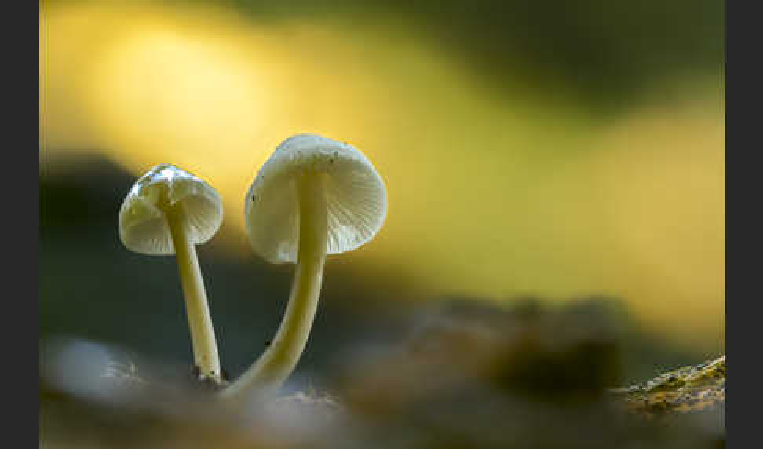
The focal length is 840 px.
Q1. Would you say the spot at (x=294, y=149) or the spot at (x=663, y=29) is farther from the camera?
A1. the spot at (x=663, y=29)

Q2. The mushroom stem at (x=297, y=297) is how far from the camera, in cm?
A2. 12.6 centimetres

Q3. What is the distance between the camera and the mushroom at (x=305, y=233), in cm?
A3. 13.0 centimetres

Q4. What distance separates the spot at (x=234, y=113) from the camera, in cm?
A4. 14.2 centimetres

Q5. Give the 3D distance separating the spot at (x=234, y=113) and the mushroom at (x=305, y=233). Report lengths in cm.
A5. 2.7 centimetres

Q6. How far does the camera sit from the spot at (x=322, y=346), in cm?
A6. 13.3 centimetres

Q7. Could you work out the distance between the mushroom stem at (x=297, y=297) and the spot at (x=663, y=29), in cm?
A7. 8.0 centimetres

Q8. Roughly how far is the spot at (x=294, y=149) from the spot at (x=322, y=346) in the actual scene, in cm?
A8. 3.3 centimetres

